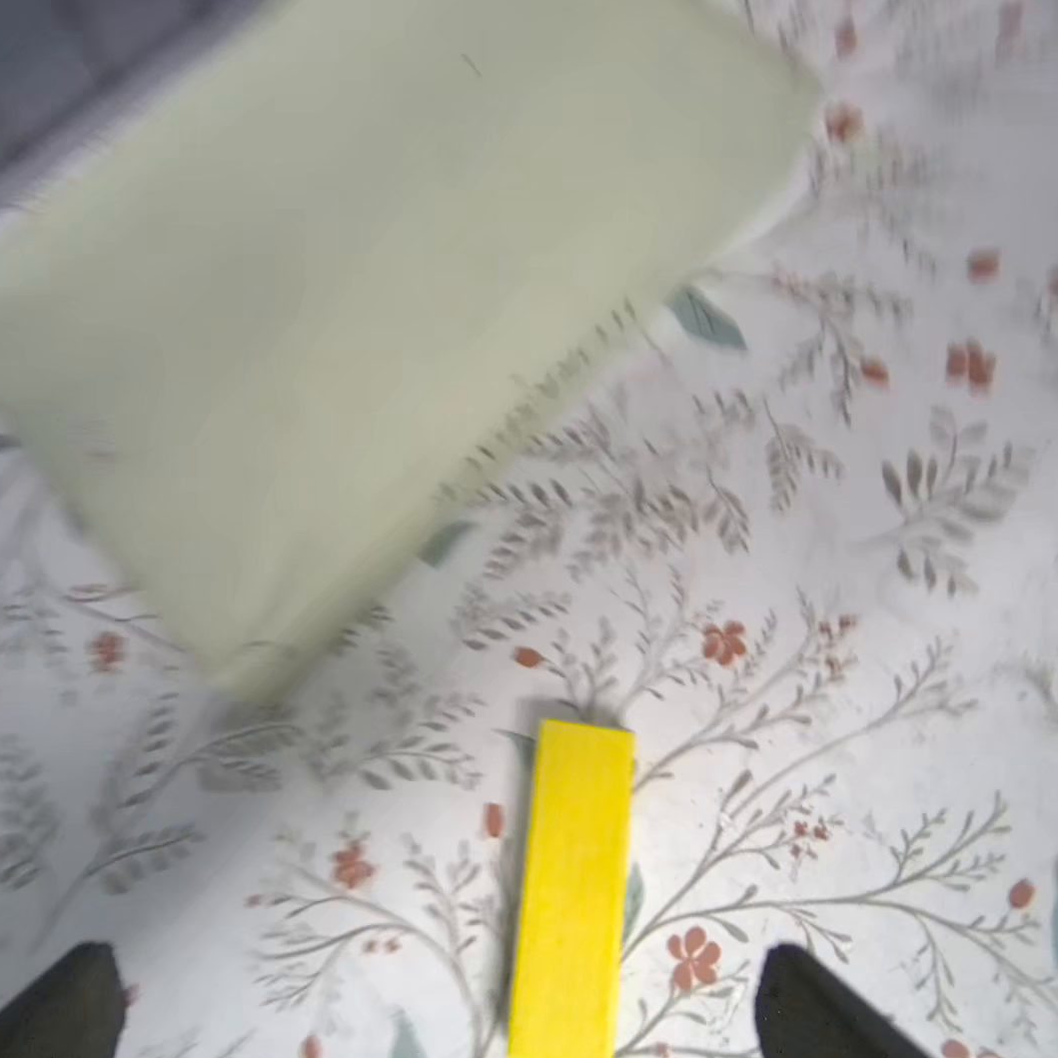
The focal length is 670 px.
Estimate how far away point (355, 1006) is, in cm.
21.0
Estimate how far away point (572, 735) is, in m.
0.211
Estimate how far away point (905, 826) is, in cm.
20.9
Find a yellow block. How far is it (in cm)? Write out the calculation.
Pixel: (564, 1003)
Endpoints: (523, 898), (623, 905)
Size in the image = sqrt((623 - 523)^2 + (905 - 898)^2) = 100 px
Actual size: about 2.9 cm
Depth = focal length * actual size / size in the image = 670 * 2.9 / 100 = 19.4 cm
